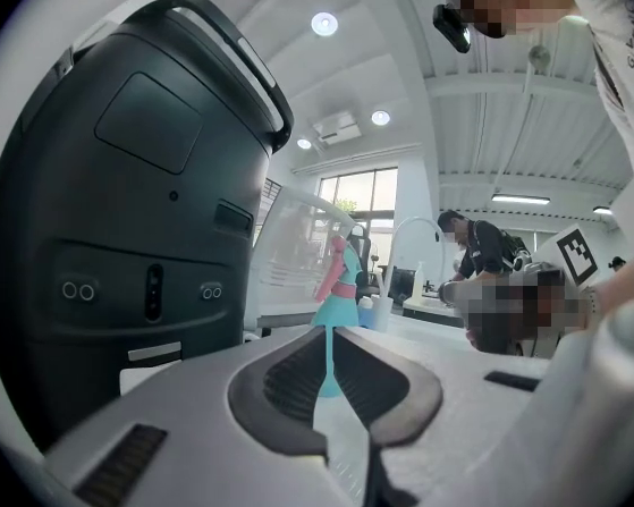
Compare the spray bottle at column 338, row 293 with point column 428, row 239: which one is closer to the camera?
the spray bottle at column 338, row 293
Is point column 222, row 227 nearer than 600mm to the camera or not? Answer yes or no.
yes
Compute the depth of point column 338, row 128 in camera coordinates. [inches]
168.9in
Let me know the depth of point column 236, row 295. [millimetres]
400mm
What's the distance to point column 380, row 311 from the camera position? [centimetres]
36.7cm
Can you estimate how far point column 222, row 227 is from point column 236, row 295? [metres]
0.173m
